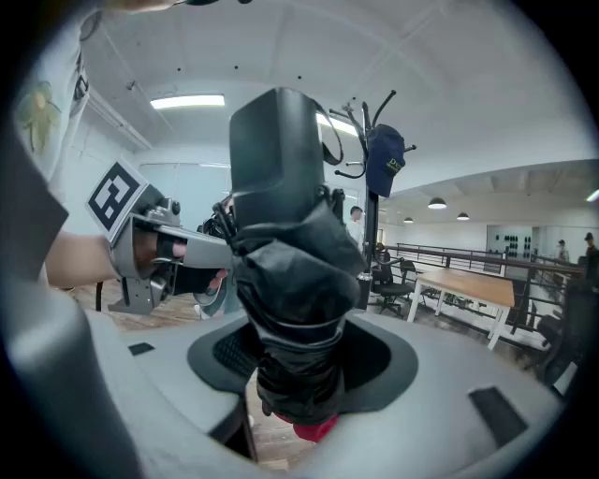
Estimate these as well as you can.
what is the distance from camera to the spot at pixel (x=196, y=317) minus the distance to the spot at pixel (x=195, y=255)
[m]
~1.27 m
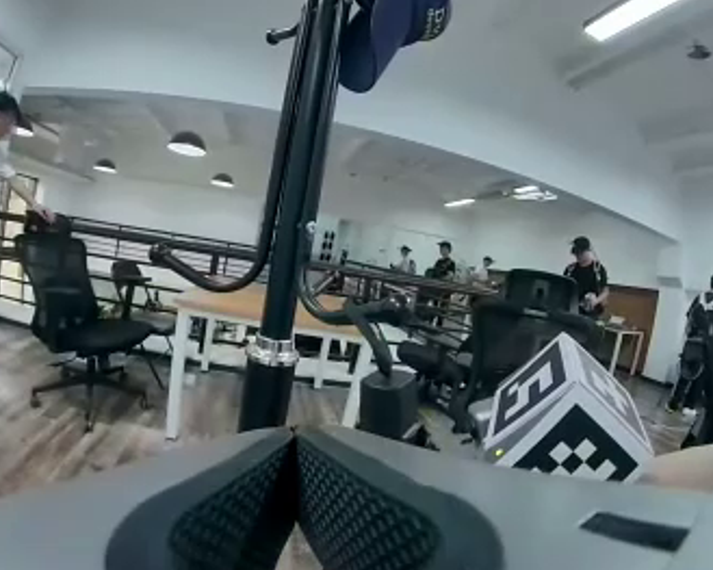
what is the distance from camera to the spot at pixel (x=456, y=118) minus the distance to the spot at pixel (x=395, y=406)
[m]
~2.64 m
